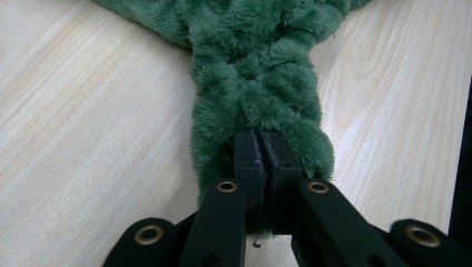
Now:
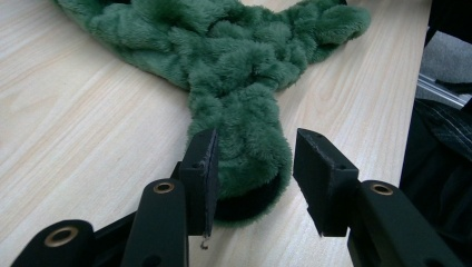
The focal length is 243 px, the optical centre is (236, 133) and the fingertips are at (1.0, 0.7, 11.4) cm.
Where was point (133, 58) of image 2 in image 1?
[109, 1]
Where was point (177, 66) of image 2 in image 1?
[171, 13]
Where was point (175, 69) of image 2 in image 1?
[169, 19]
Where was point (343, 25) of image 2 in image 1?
out of view
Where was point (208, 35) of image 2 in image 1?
out of view
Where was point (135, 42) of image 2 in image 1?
out of view
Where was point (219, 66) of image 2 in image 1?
[233, 14]
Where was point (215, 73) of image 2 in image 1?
[227, 27]
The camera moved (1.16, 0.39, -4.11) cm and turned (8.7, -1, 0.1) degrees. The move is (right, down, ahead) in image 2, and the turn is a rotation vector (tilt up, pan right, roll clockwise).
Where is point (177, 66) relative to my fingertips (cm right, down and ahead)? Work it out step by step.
In image 1: (171, 13)
Lens distortion: small
With the camera's turn undone = (171, 13) rotated by (-8.7, 1, -0.1) degrees = (179, 57)
Disparity in y = 57 − 66 = -9 px, too small to triangulate
Depth ≈ 17.7 cm
Right of the camera = (x − centre x) × depth ÷ focal length = (177 − 236) × 17.7 ÷ 243 = -4.3 cm
Down from the camera = (y − centre y) × depth ÷ focal length = (66 − 133) × 17.7 ÷ 243 = -4.9 cm
Offset = (right, down, depth) − fingertips = (-4.3, -4.9, 17.7) − (1.0, 0.7, 11.4) = (-5.3, -5.6, 6.3) cm
Would the fingertips close on that exact spot? no
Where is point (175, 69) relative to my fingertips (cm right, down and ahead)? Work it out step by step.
In image 1: (169, 19)
Lens distortion: small
With the camera's turn undone = (169, 19) rotated by (-8.7, 1, -0.1) degrees = (177, 62)
Disparity in y = 62 − 69 = -7 px, too small to triangulate
Depth ≈ 17.6 cm
Right of the camera = (x − centre x) × depth ÷ focal length = (175 − 236) × 17.6 ÷ 243 = -4.4 cm
Down from the camera = (y − centre y) × depth ÷ focal length = (69 − 133) × 17.6 ÷ 243 = -4.6 cm
Offset = (right, down, depth) − fingertips = (-4.4, -4.6, 17.6) − (1.0, 0.7, 11.4) = (-5.4, -5.3, 6.2) cm
Would the fingertips close on that exact spot? no
